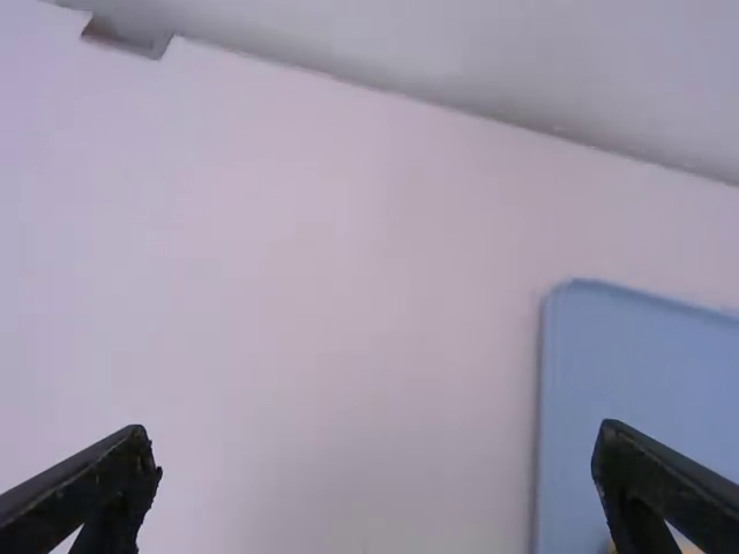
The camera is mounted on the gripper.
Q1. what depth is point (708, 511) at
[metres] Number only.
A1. 0.063

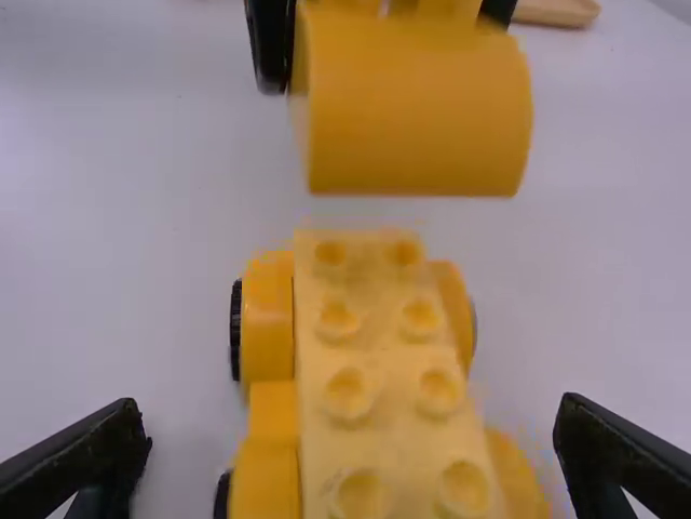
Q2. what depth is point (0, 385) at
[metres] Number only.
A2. 0.110

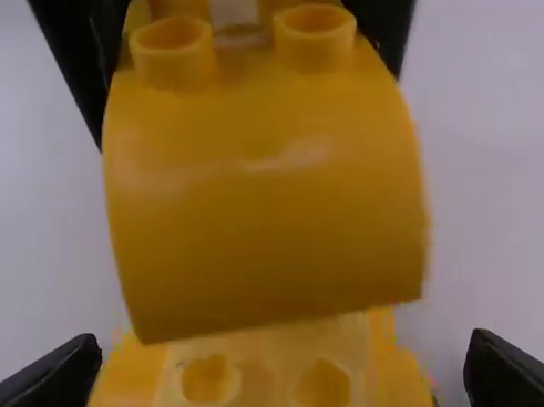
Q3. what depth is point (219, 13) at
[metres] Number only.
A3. 0.065

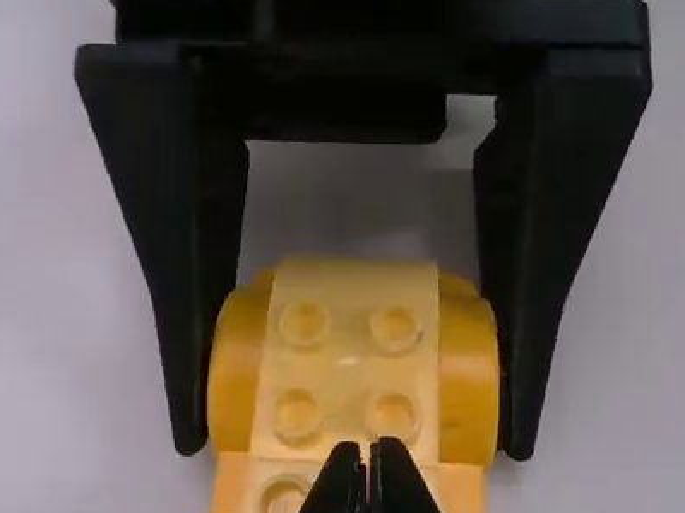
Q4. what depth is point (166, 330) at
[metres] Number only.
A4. 0.127

